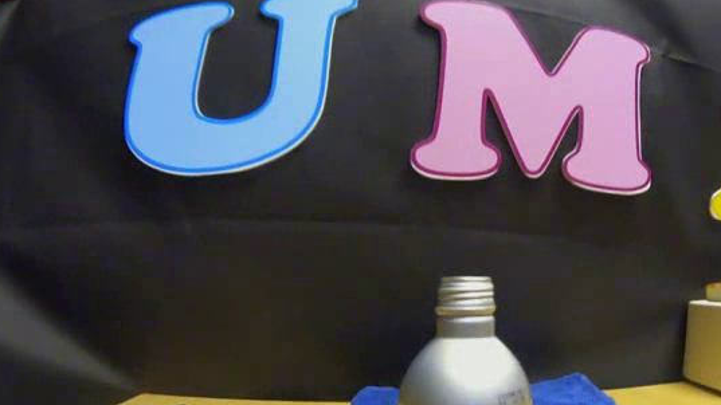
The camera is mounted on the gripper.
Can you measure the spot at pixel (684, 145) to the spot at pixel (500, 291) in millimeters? ~393 millimetres
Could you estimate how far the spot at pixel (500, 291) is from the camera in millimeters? It's about 517 millimetres away.
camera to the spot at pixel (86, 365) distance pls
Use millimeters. I'd estimate 487 millimetres.
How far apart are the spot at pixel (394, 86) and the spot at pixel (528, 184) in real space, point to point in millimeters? The distance is about 216 millimetres.
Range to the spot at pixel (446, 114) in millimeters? Around 512 millimetres.
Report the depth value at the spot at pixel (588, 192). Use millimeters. 518 millimetres or so.
